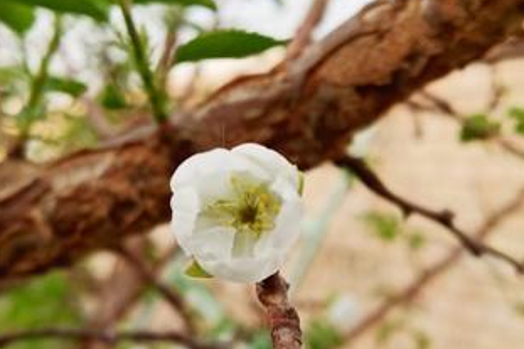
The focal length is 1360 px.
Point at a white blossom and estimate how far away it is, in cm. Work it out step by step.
Location: (236, 211)
Edge pixels: (226, 150), (250, 282)
Apparent size = sqrt((250 - 226)^2 + (282 - 150)^2) = 134 px
Real size: about 2.9 cm
Depth = focal length * real size / apparent size = 1360 * 2.9 / 134 = 29.4 cm
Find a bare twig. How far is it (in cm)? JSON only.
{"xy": [110, 341], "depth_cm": 50.5}
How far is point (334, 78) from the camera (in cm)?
35.5
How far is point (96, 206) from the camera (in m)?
0.38
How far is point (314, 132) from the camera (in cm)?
36.2
